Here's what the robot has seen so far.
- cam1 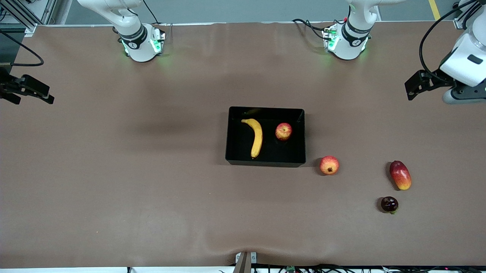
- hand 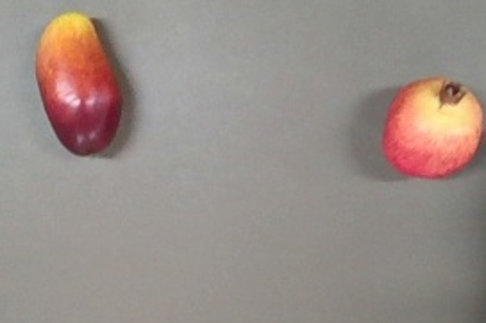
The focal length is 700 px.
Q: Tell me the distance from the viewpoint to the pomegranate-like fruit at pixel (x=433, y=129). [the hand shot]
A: 521 mm
